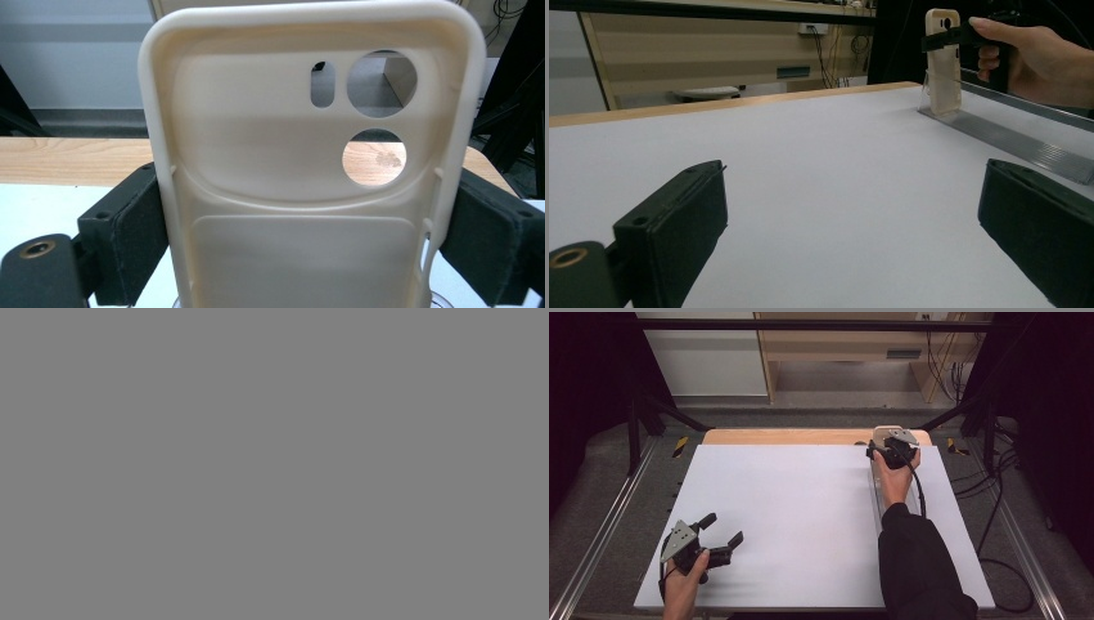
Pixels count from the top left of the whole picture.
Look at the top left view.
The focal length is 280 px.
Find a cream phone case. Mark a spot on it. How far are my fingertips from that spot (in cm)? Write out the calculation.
Where the fingertips would meet: at (294, 169), depth ≈ 11.2 cm
Cream phone case: at (302, 192), depth ≈ 8.6 cm
Forward = object depth - fingertip depth = 8.6 - 11.2 = -2.6 cm
Right of the fingertips ≈ 0.1 cm
Down from the fingertips ≈ 0.6 cm
Total distance = √(forward² + right² + down²) = √((-2.6)² + 0.1² + 0.6²) = 2.7 cm
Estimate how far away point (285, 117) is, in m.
0.078
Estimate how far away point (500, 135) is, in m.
1.038
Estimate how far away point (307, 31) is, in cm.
6.8
